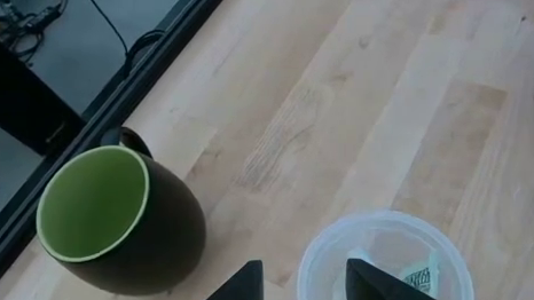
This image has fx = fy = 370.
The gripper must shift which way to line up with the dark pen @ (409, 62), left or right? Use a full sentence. No dark pen in view, so I can't say.
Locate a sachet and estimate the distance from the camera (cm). (422, 275), 24.8 centimeters
